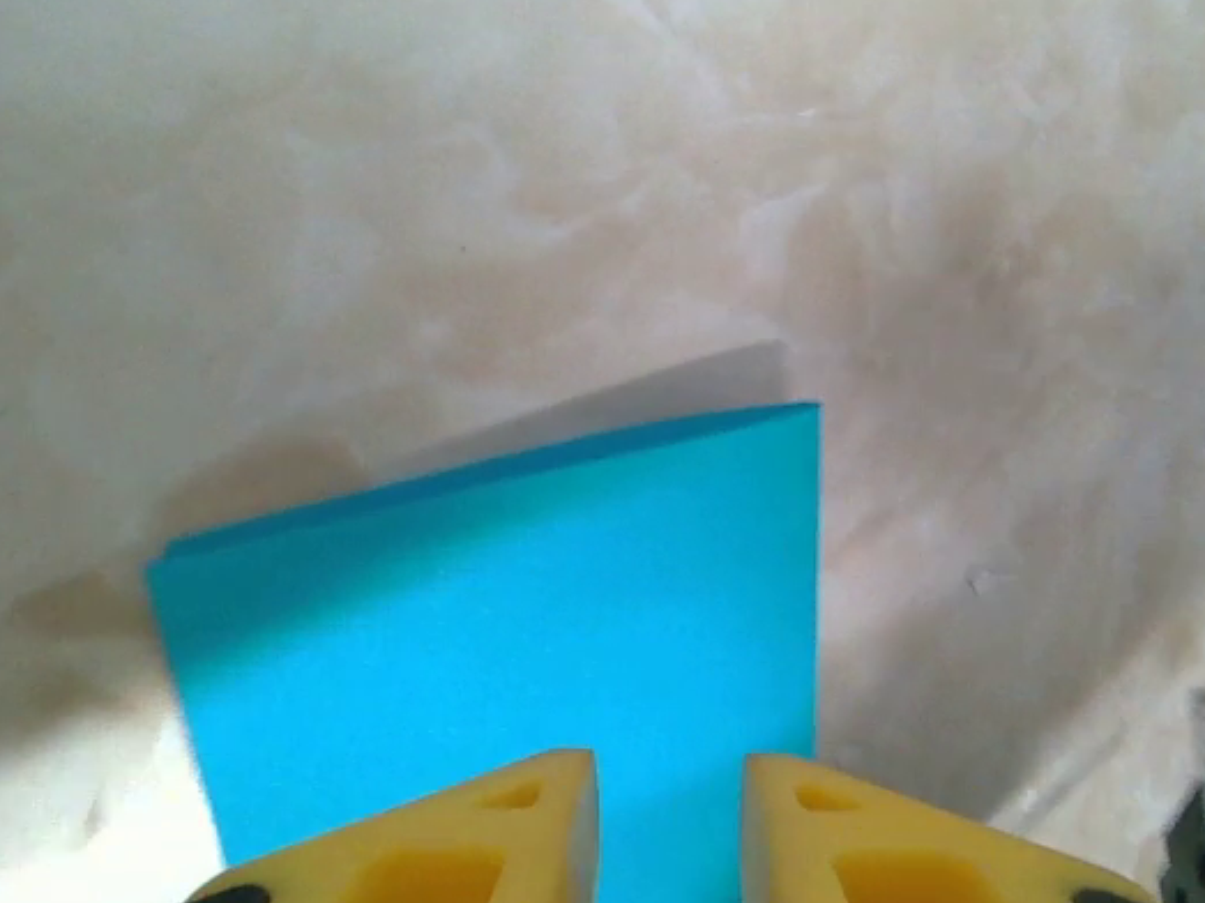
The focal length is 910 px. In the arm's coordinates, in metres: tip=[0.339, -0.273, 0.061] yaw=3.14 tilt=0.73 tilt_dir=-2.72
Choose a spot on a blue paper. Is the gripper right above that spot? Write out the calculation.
Blue paper: pixel (602, 595)
Where the gripper would land: (487, 678)
Gap right in the image ≈ 0.018 m
Gap up in the image ≈ 0.008 m
Image right, in the arm's axes = (cos(yaw), sin(yaw)) = (cos(3.14), sin(3.14)) = (-1.000, 0.002)
Image up, in the arm's axes = (-sin(yaw), cos(yaw)) = (-0.002, -1.000)
Move = gap right × image right + gap up × image up = 0.018 × (-1.000, 0.002) + 0.008 × (-0.002, -1.000) = (-0.018, -0.008) m
Target = tip + move = (0.339, -0.273) + (-0.018, -0.008) = (0.321, -0.281) m
Distance to move = √((-0.018)² + (-0.008)²) = 0.01970 m
Lined up (within 0.02 m)? 0.01970 < 0.02, so yes
